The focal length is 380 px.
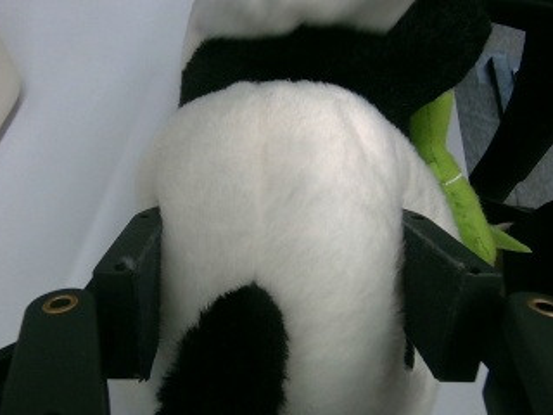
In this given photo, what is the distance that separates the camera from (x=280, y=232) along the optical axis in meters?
0.07

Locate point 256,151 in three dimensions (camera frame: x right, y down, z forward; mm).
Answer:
(-5, -12, 83)

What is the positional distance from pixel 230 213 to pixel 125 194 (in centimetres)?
17.8

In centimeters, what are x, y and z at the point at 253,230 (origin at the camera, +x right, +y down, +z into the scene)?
(-0.5, 0.5, 7.6)

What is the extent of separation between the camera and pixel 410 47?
149 mm

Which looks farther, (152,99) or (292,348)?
(152,99)

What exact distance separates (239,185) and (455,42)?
0.12 m

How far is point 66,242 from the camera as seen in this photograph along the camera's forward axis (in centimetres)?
21.3

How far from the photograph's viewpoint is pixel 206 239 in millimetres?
77

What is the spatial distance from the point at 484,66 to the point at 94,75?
4.718 ft

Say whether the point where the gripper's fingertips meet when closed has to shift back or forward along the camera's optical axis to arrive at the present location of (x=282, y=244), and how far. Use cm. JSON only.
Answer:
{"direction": "back", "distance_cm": 4.0}

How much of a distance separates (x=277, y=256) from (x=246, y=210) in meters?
0.01

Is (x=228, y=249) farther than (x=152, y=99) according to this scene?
No

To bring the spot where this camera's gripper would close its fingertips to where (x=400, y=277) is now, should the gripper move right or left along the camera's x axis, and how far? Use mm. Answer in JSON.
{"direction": "right", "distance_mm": 27}

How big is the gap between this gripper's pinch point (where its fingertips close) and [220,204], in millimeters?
38

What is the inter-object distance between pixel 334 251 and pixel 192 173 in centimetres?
3.5

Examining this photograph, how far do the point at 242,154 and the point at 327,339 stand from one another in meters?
0.04

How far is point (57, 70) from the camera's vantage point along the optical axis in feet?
0.91

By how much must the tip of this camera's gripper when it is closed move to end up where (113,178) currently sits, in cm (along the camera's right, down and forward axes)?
(-10.6, -2.6, 12.3)

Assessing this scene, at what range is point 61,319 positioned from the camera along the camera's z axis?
59 mm

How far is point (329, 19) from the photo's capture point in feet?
0.47

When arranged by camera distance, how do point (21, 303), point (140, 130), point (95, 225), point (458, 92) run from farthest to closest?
point (458, 92), point (140, 130), point (95, 225), point (21, 303)

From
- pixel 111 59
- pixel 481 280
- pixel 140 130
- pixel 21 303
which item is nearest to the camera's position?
pixel 481 280

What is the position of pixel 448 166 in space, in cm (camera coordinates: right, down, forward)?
(7.2, -1.7, 16.4)

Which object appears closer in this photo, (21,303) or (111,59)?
(21,303)

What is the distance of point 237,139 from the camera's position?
8.5 centimetres

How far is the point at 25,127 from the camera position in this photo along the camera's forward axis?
0.25 meters
